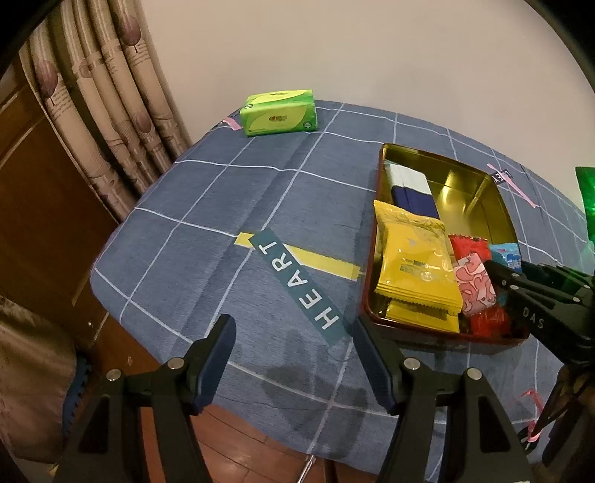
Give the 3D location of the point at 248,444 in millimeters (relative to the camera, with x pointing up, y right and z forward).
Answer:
(-595, -143, 528)

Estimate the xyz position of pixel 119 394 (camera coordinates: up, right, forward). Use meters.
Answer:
(-0.046, -0.058, 0.049)

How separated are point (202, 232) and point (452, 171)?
1.155ft

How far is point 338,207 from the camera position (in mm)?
268

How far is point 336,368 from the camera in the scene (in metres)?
0.175

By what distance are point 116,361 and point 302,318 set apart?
3.140 ft

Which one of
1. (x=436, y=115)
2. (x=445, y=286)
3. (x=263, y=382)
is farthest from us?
(x=436, y=115)

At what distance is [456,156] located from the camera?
31.6cm

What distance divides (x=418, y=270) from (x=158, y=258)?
0.928ft

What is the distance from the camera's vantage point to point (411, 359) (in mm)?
73

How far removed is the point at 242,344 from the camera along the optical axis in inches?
7.57

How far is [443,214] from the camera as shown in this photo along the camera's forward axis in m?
0.249

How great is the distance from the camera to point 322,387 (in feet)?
0.547

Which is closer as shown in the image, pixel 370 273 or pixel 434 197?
pixel 370 273

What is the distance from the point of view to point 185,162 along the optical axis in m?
0.371

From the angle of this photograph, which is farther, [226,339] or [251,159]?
[251,159]

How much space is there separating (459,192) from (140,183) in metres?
0.890

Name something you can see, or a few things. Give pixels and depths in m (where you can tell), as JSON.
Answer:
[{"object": "desk", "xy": [208, 193], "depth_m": 0.308}, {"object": "green tissue pack", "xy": [279, 113], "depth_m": 0.344}, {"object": "curtain", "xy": [112, 112]}]
